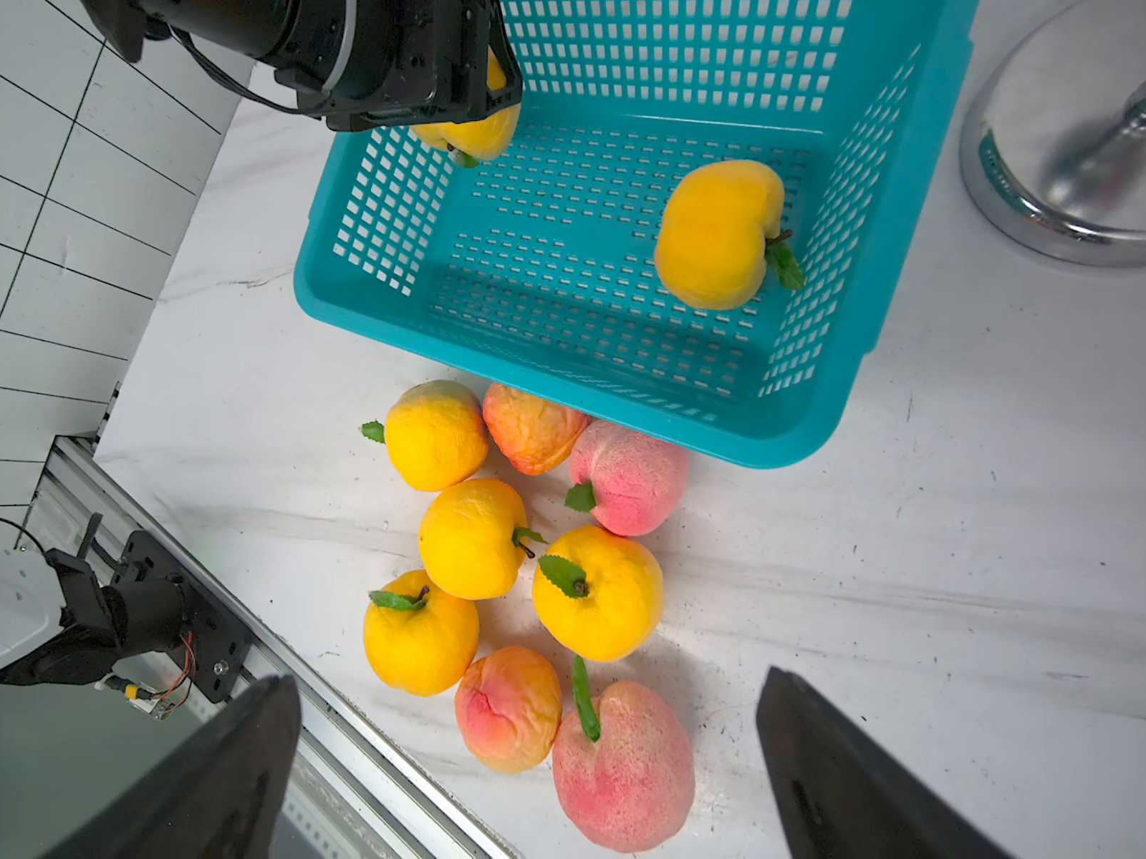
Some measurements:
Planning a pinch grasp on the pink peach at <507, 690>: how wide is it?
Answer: 2.6 in
